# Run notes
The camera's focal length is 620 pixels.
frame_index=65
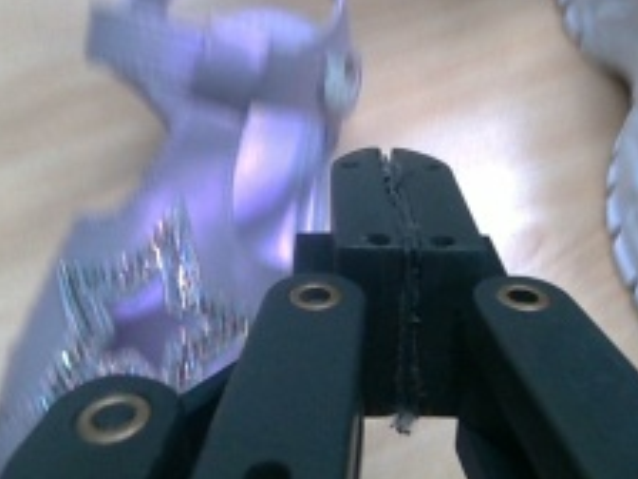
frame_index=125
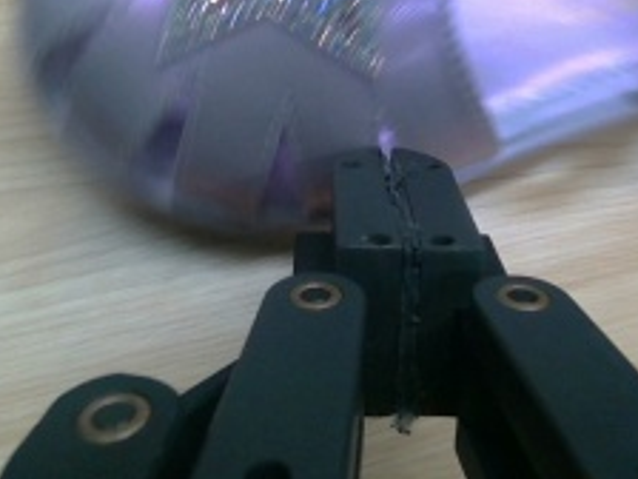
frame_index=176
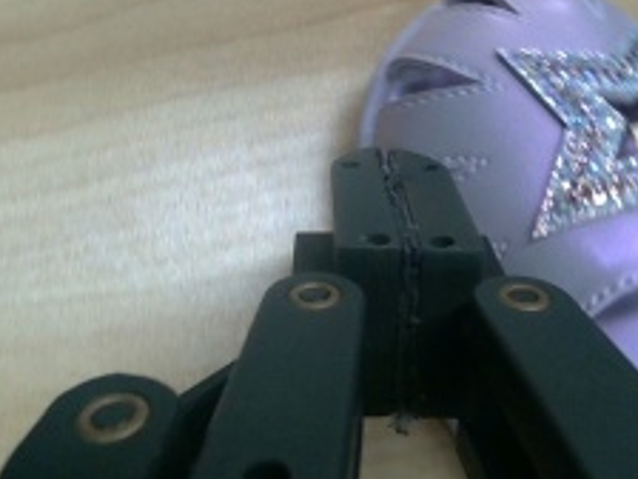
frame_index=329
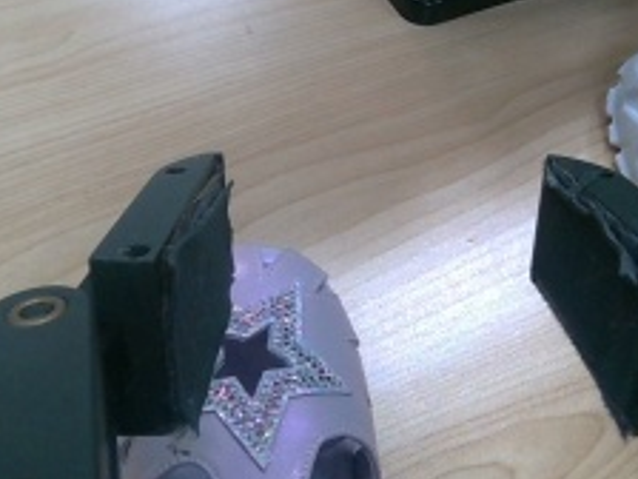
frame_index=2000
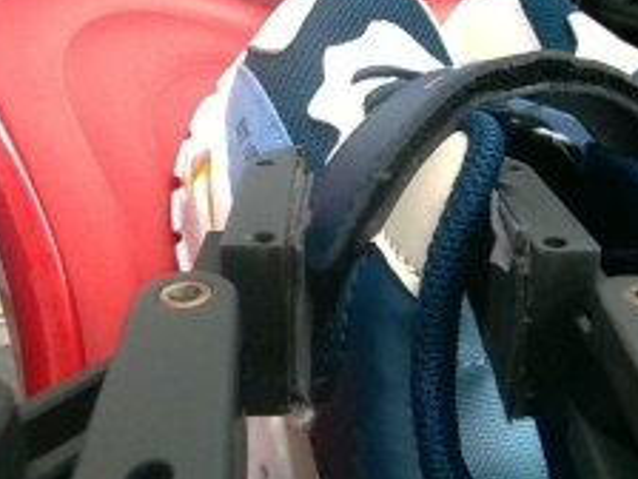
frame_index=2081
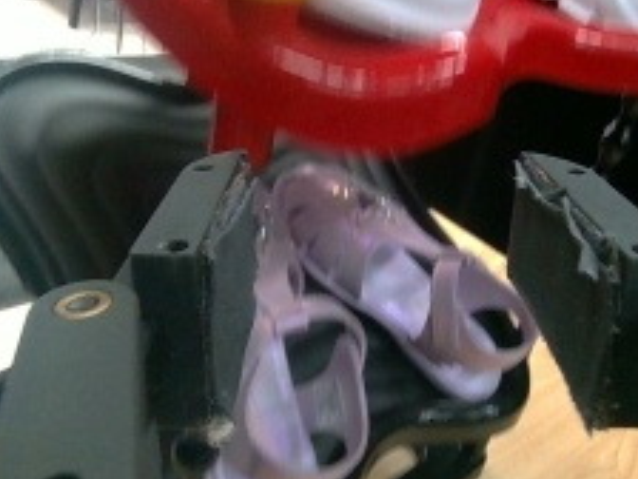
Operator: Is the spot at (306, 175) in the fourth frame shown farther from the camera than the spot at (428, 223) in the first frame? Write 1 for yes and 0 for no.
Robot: 1
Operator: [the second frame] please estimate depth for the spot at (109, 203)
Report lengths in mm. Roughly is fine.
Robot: 126
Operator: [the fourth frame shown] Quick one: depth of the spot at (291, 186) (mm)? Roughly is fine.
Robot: 239
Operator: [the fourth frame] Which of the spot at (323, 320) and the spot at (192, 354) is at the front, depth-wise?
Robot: spot at (192, 354)
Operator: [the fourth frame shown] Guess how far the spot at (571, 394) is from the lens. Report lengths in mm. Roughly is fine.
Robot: 205
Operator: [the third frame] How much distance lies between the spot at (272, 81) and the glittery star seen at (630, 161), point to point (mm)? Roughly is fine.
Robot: 75
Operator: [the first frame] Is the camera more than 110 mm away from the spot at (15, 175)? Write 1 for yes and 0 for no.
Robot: 1
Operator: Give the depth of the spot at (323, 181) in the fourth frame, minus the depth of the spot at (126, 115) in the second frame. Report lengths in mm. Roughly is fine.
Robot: 134
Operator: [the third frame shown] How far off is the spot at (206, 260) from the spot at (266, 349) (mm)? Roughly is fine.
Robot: 59
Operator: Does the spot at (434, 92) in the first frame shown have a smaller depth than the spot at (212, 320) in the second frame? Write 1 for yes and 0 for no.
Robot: 0
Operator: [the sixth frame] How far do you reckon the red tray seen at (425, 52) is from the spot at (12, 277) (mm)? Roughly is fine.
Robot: 1534
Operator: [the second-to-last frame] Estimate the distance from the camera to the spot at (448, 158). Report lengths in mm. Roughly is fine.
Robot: 98
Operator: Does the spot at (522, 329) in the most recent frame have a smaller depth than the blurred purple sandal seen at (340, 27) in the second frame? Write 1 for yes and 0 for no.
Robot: 0
